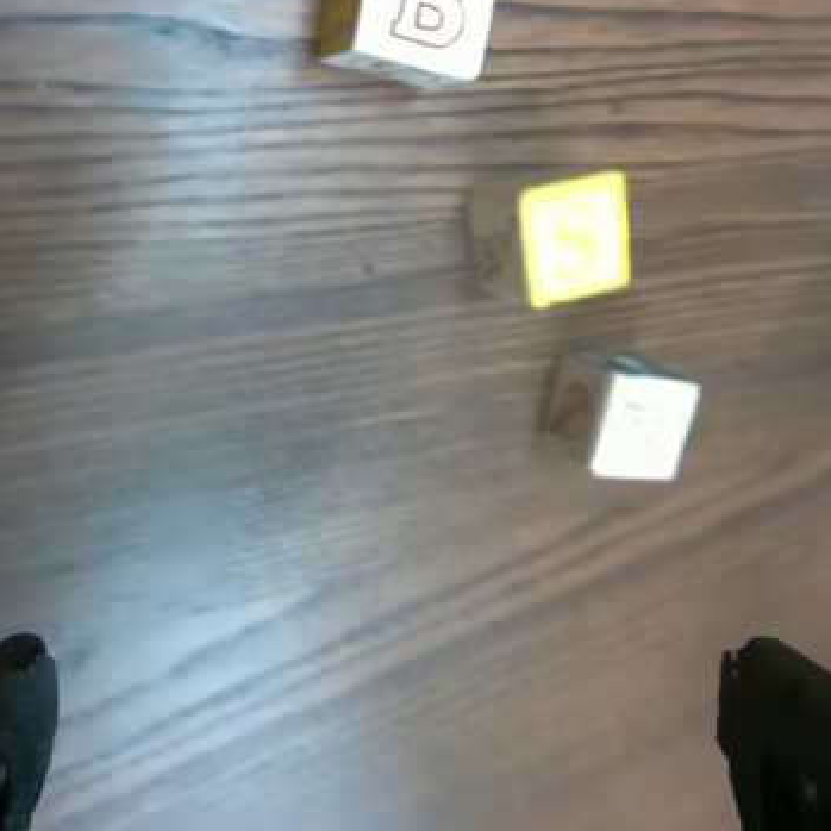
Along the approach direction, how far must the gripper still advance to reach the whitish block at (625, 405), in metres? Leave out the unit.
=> 0.124
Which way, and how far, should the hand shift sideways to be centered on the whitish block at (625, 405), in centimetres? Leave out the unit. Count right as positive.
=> +6.9
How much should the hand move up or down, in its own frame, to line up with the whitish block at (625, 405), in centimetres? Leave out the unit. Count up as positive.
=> -2.4
